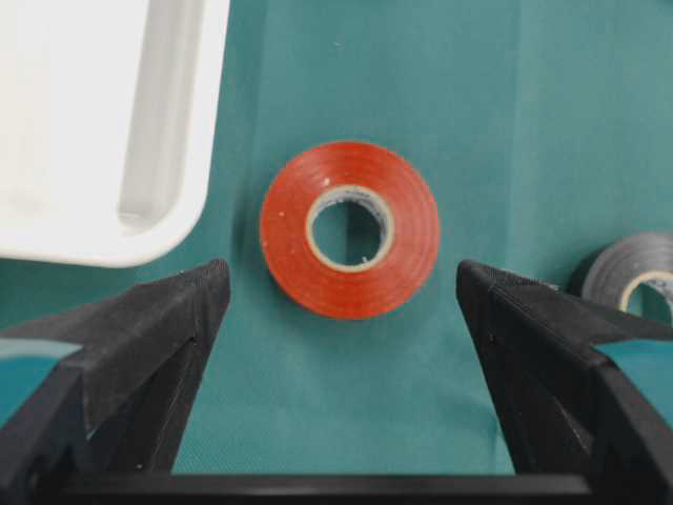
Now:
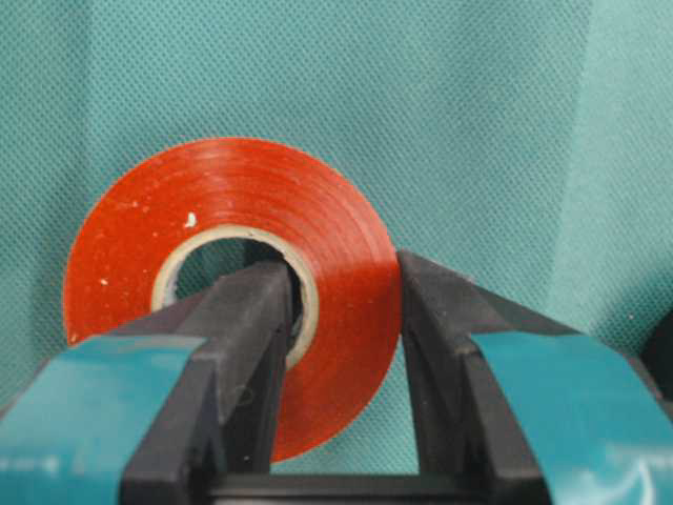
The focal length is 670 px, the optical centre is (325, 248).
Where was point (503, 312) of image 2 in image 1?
on the gripper
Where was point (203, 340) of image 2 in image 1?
on the gripper
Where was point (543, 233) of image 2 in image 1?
[507, 216]
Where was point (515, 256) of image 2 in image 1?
[494, 228]
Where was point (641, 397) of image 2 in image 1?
on the gripper
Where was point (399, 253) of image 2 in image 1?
moved
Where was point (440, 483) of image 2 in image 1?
on the gripper
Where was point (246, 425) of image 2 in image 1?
on the gripper
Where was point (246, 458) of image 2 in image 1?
on the gripper
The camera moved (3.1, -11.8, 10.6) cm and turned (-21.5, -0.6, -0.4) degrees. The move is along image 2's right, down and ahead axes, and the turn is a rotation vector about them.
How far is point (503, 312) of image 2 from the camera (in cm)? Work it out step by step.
Match in image 1: it moves with the camera, so can't triangulate
Depth ≈ 10.8 cm
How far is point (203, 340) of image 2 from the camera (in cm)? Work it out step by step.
Match in image 1: it moves with the camera, so can't triangulate
Depth ≈ 9.4 cm
